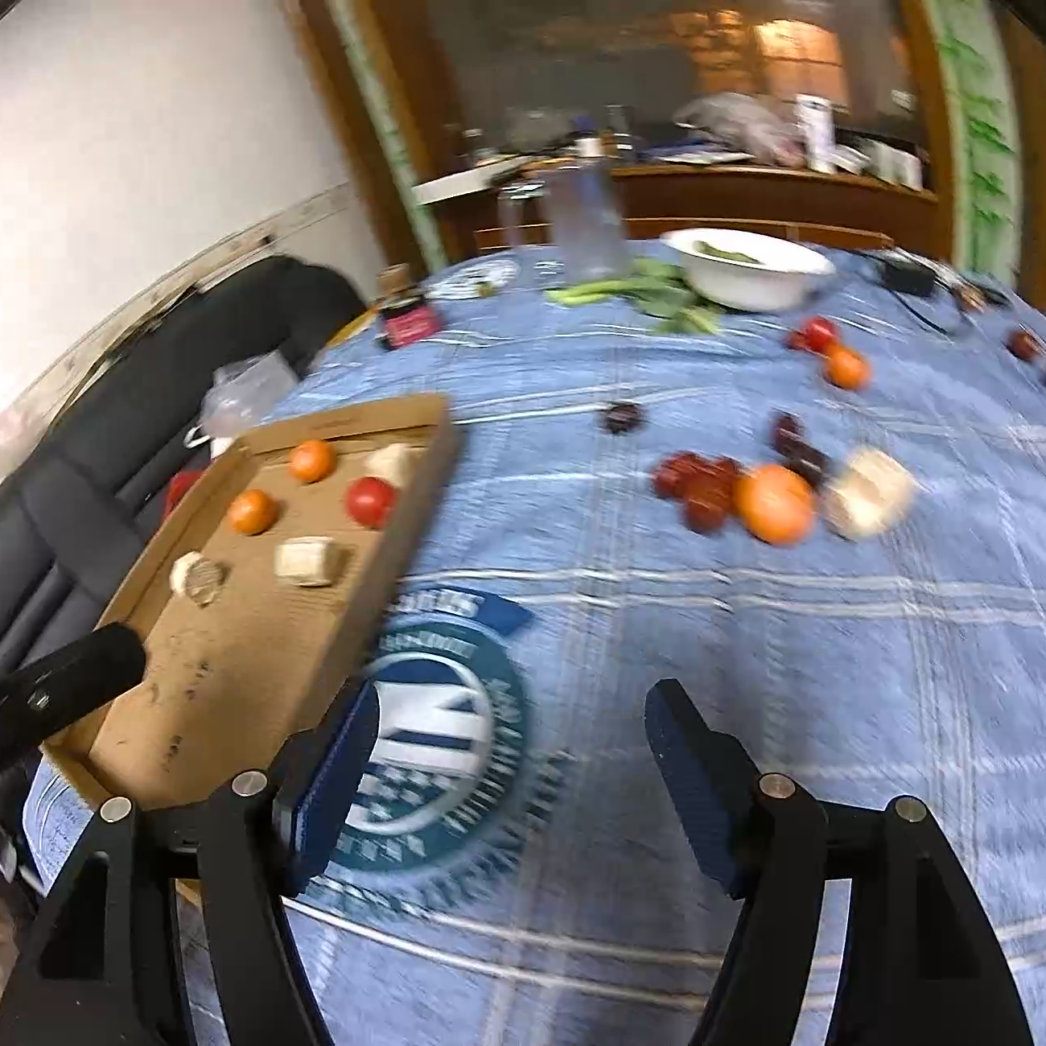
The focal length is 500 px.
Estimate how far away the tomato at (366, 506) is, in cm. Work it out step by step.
Real size ≈ 2.8 cm
Edge pixels: (360, 524), (377, 477)
Apparent size = sqrt((377 - 360)^2 + (524 - 477)^2) = 50 px
Depth = focal length * real size / apparent size = 500 * 2.8 / 50 = 28.0 cm
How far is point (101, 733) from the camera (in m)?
0.23
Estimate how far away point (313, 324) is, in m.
1.14
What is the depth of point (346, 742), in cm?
8.8
